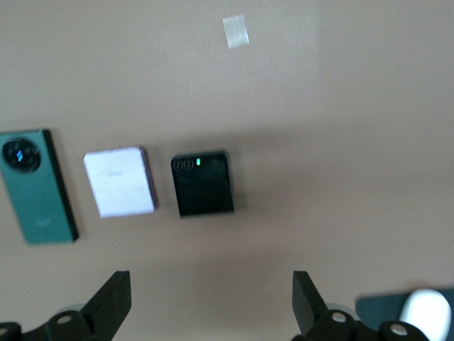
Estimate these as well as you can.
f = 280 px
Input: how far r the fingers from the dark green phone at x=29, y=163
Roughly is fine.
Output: Roughly 12 in.
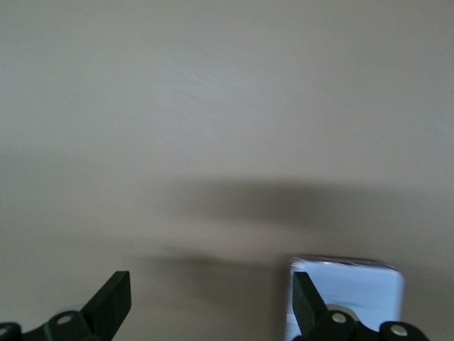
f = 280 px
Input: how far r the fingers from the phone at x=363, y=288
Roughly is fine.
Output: Roughly 5 in.
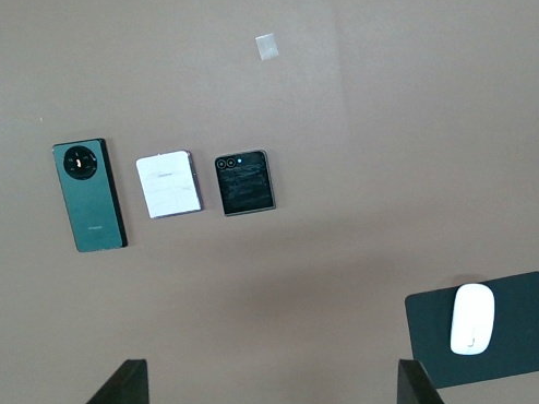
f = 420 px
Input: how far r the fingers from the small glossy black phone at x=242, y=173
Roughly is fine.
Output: Roughly 18 in.
